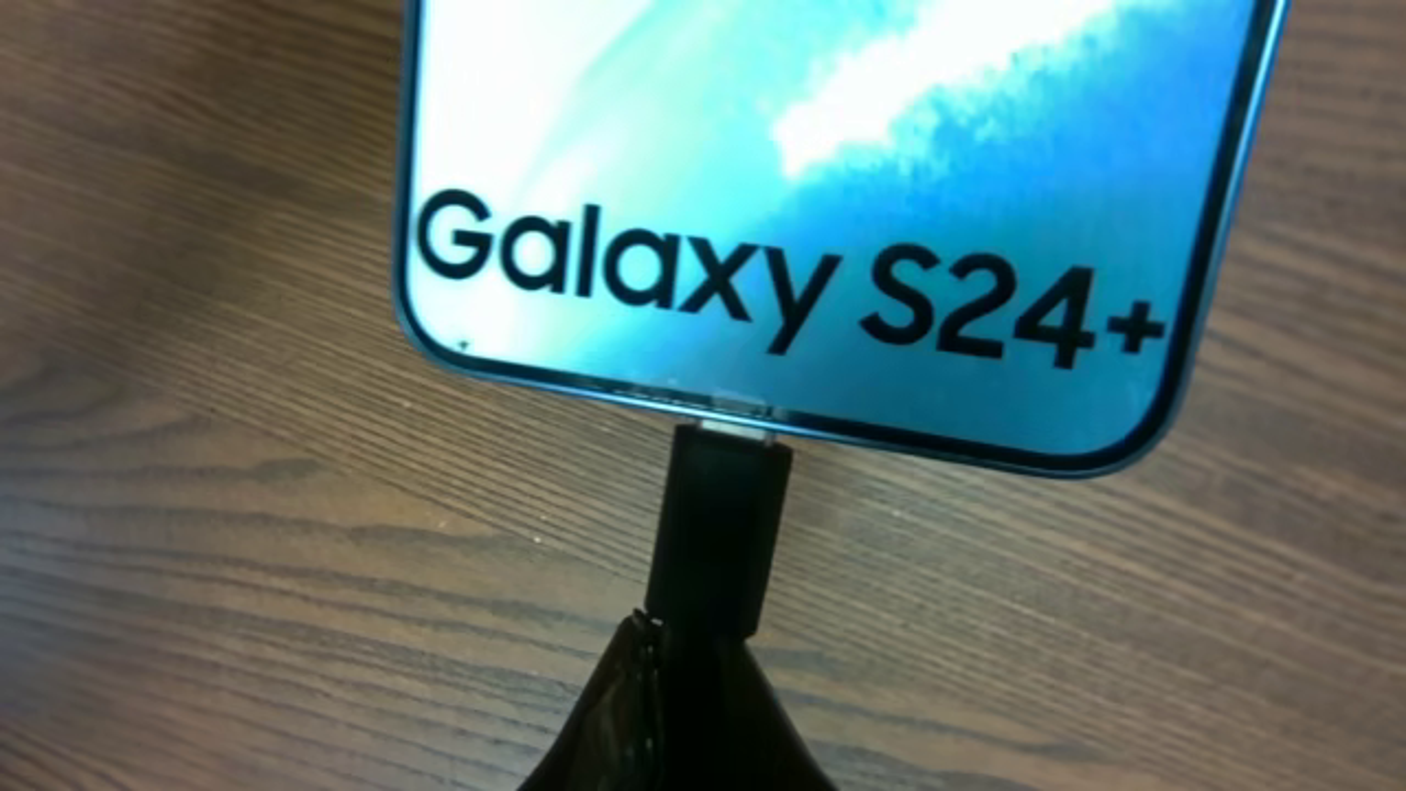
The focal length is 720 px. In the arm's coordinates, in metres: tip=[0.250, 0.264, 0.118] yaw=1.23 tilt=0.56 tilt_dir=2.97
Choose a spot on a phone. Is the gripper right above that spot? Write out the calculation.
Phone: pixel (822, 218)
Spot straight below the gripper: (742, 554)
Gap right in the image ≈ 0.015 m
Gap up in the image ≈ 0.047 m
Image right, in the arm's axes = (cos(yaw), sin(yaw)) = (cos(1.23), sin(1.23)) = (0.334, 0.942)
Image up, in the arm's axes = (-sin(yaw), cos(yaw)) = (-0.942, 0.334)
Move = gap right * image right + gap up * image up = 0.015 * (0.334, 0.942) + 0.047 * (-0.942, 0.334) = (-0.039, 0.030) m
New position = tip + move = (0.250, 0.264) + (-0.039, 0.030) = (0.211, 0.294) m
Distance to move = sqrt((-0.039)^2 + 0.030^2) = 0.049 m
Lined up (within 0.02 m)? 0.049 >= 0.02, so no
